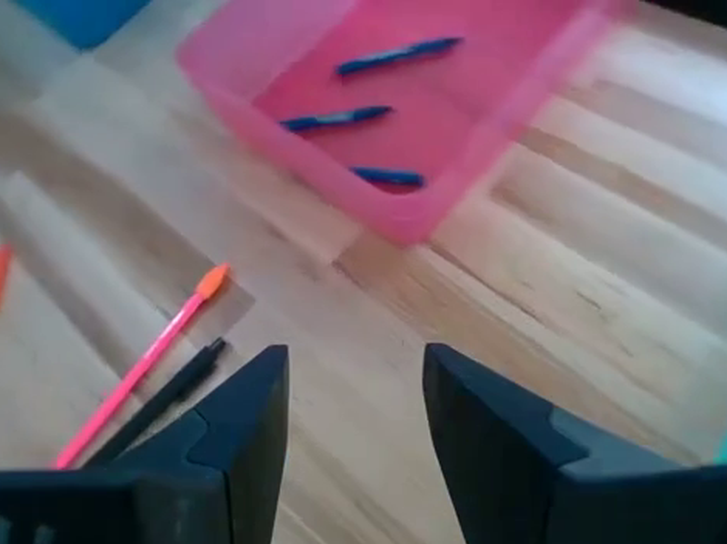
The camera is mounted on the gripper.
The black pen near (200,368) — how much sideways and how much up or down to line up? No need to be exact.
Needs 77 millimetres to the left and 92 millimetres down to point at the black pen near (200,368).
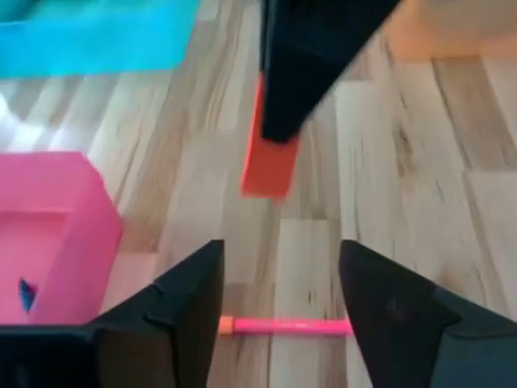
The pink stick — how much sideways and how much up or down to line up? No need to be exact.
Needs 17 millimetres to the left and 93 millimetres down to point at the pink stick.
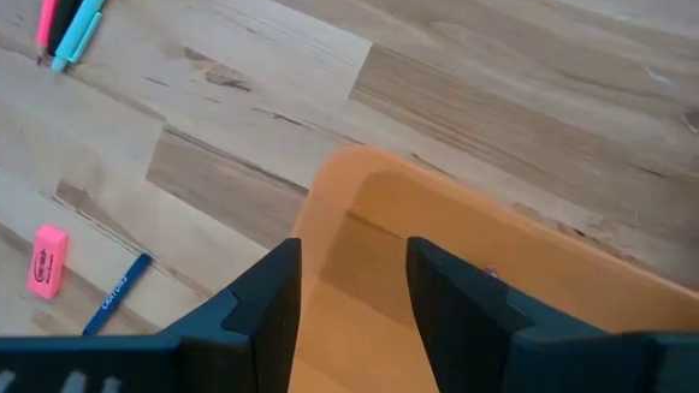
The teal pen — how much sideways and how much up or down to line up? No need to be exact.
Needs 175 millimetres to the left and 56 millimetres up to point at the teal pen.
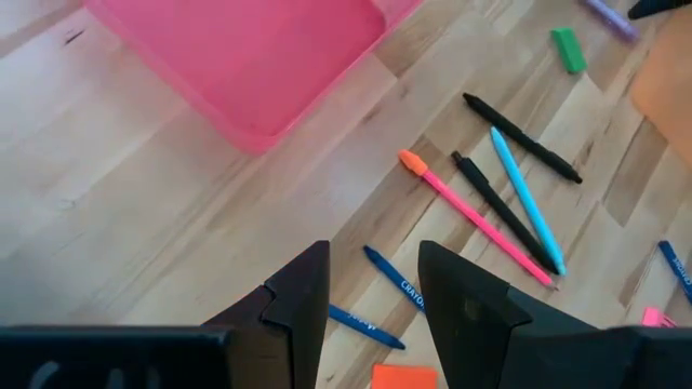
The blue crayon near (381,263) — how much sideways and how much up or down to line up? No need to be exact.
Needs 14 millimetres to the right and 80 millimetres down to point at the blue crayon near (381,263).
